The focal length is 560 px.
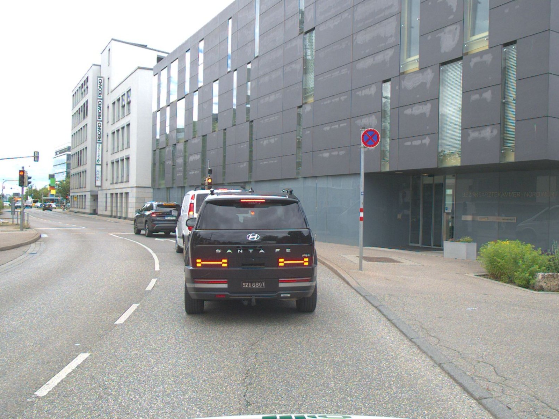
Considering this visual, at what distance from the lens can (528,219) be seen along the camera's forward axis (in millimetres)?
18902

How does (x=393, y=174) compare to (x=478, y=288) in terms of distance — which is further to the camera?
(x=393, y=174)

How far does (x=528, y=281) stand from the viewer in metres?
11.2

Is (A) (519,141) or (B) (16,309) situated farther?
(A) (519,141)

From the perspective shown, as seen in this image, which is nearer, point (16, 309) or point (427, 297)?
point (16, 309)

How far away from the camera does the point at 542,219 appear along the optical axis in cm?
1851

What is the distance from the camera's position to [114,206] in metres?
65.6

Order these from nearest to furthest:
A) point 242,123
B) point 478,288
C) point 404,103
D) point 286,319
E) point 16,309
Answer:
point 286,319 < point 16,309 < point 478,288 < point 404,103 < point 242,123

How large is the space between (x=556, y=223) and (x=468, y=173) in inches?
150

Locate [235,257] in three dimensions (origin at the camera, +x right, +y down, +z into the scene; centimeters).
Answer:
(-57, 59, 732)

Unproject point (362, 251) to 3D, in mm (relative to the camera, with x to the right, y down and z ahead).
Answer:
(2650, 1302, 18123)

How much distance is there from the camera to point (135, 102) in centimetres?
5713

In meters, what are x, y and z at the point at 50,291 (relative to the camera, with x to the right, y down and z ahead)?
(-4.24, 1.44, 10.42)

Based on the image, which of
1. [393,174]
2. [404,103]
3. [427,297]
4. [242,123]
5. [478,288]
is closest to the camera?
[427,297]

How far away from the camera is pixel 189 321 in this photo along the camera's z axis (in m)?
7.56

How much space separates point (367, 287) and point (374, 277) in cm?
128

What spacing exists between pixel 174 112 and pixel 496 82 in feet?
105

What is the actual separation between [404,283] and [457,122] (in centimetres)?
870

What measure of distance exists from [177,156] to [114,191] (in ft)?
83.0

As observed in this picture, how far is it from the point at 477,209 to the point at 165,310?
1517 centimetres

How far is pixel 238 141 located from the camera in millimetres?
33038

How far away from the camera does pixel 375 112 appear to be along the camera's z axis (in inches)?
838

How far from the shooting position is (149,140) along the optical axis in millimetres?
56617
